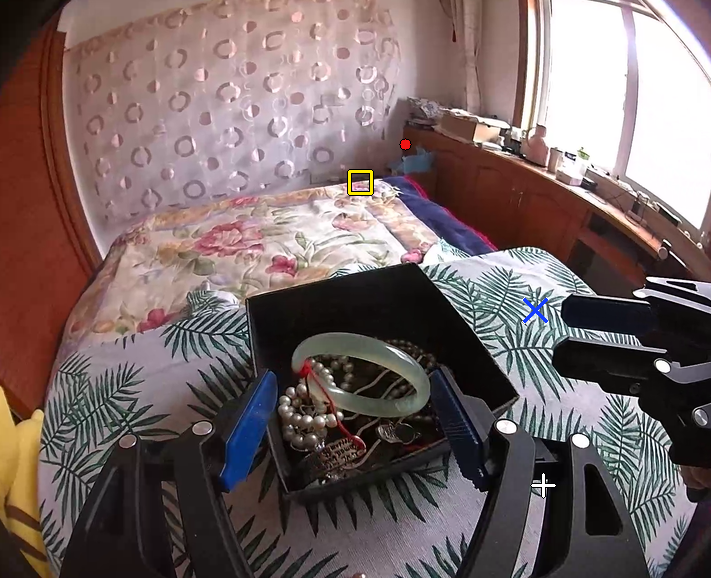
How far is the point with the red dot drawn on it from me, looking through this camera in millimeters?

around 1948 mm

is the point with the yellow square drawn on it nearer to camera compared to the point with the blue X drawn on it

no

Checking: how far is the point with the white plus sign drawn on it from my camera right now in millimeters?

around 122 mm

